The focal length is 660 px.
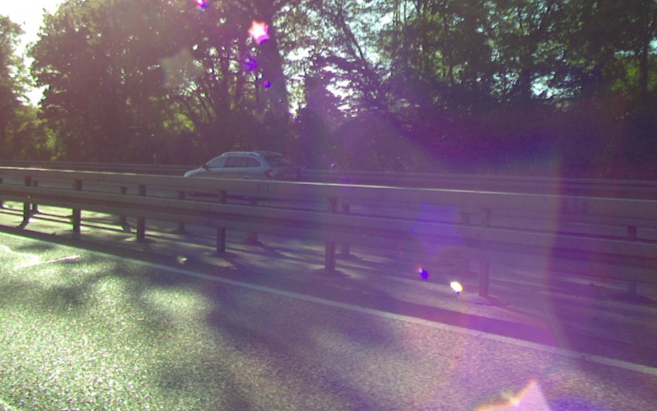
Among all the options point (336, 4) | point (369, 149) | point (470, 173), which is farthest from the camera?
point (336, 4)

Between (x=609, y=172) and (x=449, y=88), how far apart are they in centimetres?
837

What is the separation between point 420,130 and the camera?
26.0 metres

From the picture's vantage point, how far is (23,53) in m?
54.0

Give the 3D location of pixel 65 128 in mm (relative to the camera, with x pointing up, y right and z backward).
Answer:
(5429, -19073, -46851)

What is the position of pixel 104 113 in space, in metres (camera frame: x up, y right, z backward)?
(5.74, -14.40, -41.47)

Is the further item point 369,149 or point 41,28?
point 41,28

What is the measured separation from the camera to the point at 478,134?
24.0m

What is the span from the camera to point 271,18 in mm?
30420

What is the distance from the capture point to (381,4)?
2823cm

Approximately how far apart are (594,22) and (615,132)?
15.6 feet

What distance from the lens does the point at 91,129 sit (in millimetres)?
41338

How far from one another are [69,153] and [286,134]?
21.2 m

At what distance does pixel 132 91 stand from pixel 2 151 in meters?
16.2

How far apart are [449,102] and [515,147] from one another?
4.02 m

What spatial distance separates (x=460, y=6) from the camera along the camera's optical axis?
81.6 ft

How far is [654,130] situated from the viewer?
66.9 feet

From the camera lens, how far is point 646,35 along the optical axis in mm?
20890

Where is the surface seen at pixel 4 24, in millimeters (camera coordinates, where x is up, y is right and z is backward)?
(14058, -25957, -50708)

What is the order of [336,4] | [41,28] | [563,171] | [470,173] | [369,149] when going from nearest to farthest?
[563,171], [470,173], [369,149], [336,4], [41,28]

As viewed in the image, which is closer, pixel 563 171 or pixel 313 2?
pixel 563 171

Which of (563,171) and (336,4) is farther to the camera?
(336,4)

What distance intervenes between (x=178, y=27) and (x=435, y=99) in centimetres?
1420
